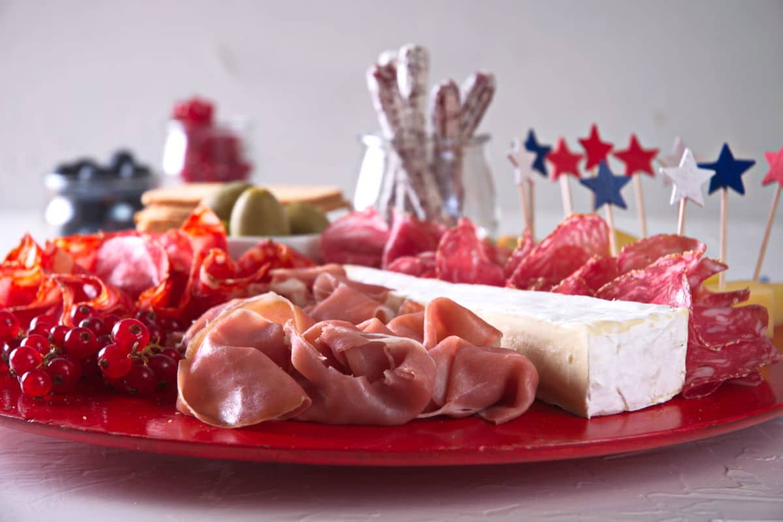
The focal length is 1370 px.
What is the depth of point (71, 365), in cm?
47.0
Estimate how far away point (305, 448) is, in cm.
42.4
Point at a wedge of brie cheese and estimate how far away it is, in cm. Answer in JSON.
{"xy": [571, 340], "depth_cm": 45.5}
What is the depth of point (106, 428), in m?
0.439
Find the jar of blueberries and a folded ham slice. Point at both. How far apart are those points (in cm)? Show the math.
Jar of blueberries: at (96, 194), depth ≈ 84.9 cm
Folded ham slice: at (363, 376), depth ≈ 44.7 cm
Offset in the image plane ≈ 19.0 cm
Depth offset = 84.9 − 44.7 = 40.2 cm
Distance = √(offset in the image plane² + depth offset²) = √(19.0² + 40.2²) = 44.5 cm
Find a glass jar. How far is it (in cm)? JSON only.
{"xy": [447, 173], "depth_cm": 65.4}
